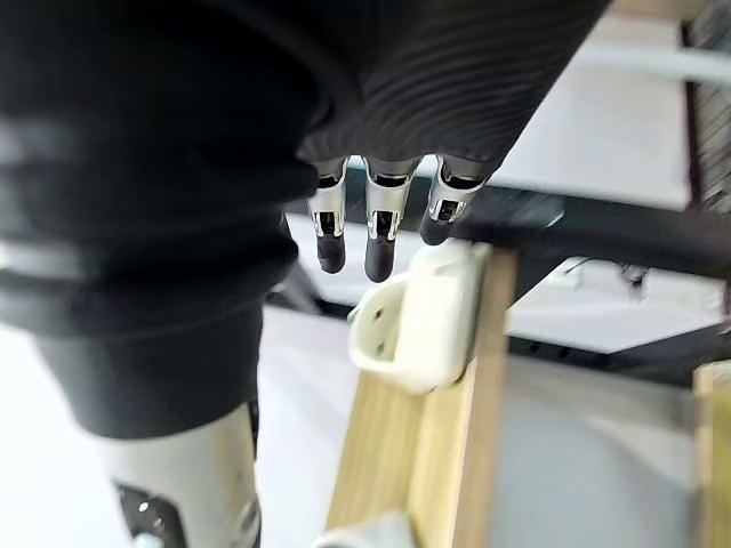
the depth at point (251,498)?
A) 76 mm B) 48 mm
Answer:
A)
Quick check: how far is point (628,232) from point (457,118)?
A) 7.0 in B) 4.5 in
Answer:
A)
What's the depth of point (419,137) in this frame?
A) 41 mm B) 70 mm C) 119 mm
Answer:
B)
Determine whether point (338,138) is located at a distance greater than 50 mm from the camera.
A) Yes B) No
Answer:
A)
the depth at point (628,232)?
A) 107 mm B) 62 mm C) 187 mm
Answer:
C)
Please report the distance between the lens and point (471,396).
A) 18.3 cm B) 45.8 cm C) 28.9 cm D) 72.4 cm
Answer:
A)
